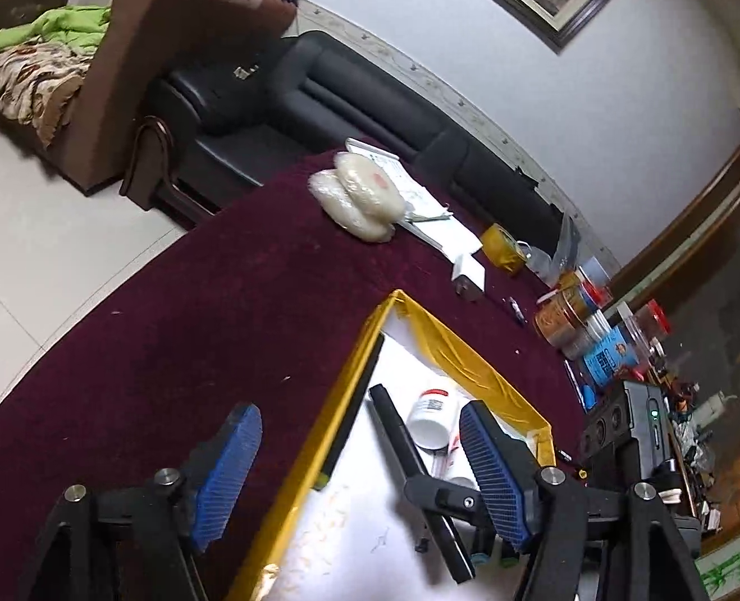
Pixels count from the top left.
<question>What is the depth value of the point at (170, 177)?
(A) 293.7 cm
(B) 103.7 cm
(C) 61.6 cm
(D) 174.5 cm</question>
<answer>(B) 103.7 cm</answer>
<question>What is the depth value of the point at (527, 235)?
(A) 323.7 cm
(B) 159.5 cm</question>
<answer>(B) 159.5 cm</answer>
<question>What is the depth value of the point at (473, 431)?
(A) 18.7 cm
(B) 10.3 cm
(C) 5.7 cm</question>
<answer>(B) 10.3 cm</answer>
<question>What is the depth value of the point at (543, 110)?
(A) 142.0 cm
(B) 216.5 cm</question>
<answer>(A) 142.0 cm</answer>
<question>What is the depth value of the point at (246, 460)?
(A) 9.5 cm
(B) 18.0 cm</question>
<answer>(A) 9.5 cm</answer>
